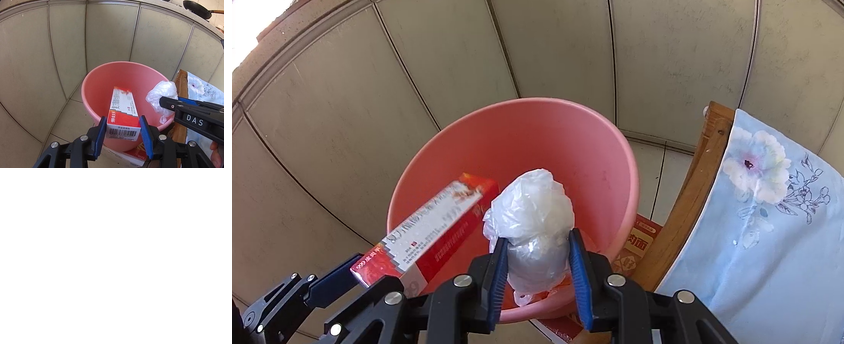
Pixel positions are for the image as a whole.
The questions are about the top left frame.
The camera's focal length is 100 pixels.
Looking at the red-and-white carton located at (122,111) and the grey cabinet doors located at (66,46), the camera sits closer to the red-and-white carton.
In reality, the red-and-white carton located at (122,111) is 0.04 m wide.
